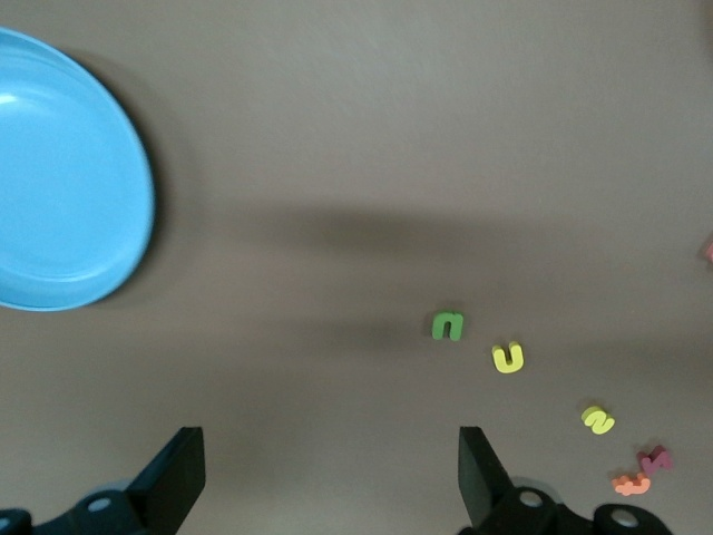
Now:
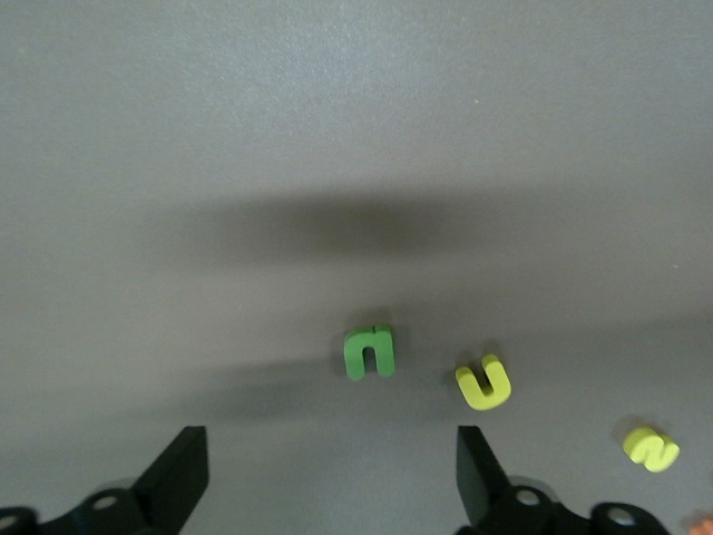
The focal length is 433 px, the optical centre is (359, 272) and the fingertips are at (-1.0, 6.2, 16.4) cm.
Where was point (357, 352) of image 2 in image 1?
[441, 323]
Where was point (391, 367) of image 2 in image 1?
[458, 336]
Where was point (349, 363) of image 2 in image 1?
[434, 329]
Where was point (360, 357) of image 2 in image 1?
[442, 327]
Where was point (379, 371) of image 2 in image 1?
[450, 337]
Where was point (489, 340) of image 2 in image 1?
[516, 332]
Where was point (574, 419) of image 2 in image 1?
[555, 391]
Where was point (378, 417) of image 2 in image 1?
[442, 365]
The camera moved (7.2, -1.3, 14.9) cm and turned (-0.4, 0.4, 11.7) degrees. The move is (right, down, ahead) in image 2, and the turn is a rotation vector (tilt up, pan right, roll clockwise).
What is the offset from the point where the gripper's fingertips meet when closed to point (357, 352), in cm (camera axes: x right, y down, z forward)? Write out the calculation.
Match in image 1: (441, 323)
Lens distortion: small
Without the rotation = (441, 323) rotated by (0.4, -0.4, -11.7) degrees = (446, 303)
Shift in x = 446 - 357 = 89 px
Pixels from centre = 446 - 359 = 87 px
Depth = (focal length * move right - pixels from centre * move ahead) / shift = (433 * 7.2 - 87 * 14.9) / 89 = (3117.6 - 1296.3) / 89 = 1821.3 / 89 = 20.5 cm
Right of the camera = (x - centre x) * depth / focal length = (357 - 359) * 20.5 / 433 = -0.1 cm
Down from the camera = (y - centre y) * depth / focal length = (352 - 272) * 20.5 / 433 = 3.8 cm
Offset = (right, down, depth) - fingertips = (-0.1, 3.8, 20.5) - (-1.0, 6.2, 16.4) = (0.9, -2.4, 4.1) cm
Would the fingertips close on that exact spot? no
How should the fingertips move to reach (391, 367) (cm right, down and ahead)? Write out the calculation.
Match in image 1: (458, 336)
Lens distortion: small
Without the rotation = (458, 336) rotated by (0.4, -0.4, -11.7) degrees = (465, 312)
Shift in x = 465 - 391 = 74 px
Pixels from centre = 465 - 359 = 106 px
Depth = (focal length * move right - pixels from centre * move ahead) / shift = (433 * 7.2 - 106 * 14.9) / 74 = (3117.6 - 1579.4) / 74 = 1538.2 / 74 = 20.8 cm
Right of the camera = (x - centre x) * depth / focal length = (391 - 359) * 20.8 / 433 = 1.5 cm
Down from the camera = (y - centre y) * depth / focal length = (367 - 272) * 20.8 / 433 = 4.6 cm
Offset = (right, down, depth) - fingertips = (1.5, 4.6, 20.8) - (-1.0, 6.2, 16.4) = (2.5, -1.6, 4.4) cm
Would the fingertips close on that exact spot? no
